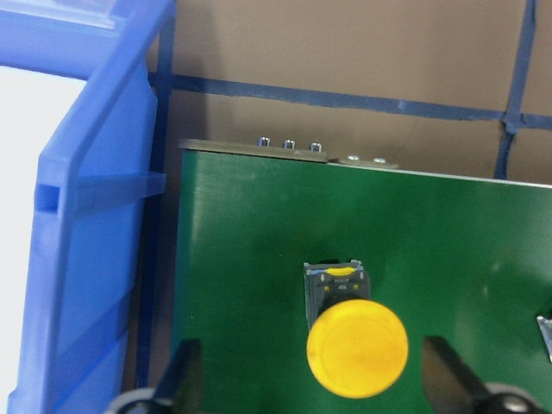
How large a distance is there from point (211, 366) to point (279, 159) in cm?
12.2

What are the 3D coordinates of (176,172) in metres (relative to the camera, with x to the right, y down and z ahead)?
(-0.072, -0.025, 0.284)

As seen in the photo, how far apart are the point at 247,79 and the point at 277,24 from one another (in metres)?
0.042

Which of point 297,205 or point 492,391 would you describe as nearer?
point 492,391

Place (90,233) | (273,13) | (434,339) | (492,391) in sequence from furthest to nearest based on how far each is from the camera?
(273,13), (90,233), (434,339), (492,391)

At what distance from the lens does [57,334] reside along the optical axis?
161 mm

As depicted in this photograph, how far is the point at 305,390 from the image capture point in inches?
8.96

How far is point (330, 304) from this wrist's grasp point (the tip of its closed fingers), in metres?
0.035

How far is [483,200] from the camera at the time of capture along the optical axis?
217 millimetres

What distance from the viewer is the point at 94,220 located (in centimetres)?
19.2

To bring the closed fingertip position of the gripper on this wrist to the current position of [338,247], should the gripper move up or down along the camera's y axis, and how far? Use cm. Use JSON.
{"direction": "up", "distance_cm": 3.6}

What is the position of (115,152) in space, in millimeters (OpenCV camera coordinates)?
(-87, -30, 212)

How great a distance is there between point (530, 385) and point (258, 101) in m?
0.244

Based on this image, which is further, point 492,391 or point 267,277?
point 267,277

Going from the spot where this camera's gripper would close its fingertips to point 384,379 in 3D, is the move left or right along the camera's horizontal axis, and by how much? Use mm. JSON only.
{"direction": "right", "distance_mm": 30}

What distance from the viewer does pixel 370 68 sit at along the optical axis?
0.278m

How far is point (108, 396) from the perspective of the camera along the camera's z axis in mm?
259

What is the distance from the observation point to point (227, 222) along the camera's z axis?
0.217 metres

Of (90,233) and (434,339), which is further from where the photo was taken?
(90,233)

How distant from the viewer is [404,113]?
282 mm

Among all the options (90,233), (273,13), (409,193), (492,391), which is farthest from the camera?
(273,13)

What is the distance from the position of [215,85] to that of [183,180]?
0.093m

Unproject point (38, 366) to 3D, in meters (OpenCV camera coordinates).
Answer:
(-0.094, 0.062, 0.157)

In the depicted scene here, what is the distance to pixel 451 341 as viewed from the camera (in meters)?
0.226

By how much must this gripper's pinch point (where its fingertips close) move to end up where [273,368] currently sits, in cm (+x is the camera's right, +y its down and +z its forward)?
(-1.5, 3.3, 6.6)

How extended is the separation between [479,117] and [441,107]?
0.029 m

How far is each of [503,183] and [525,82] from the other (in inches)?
4.35
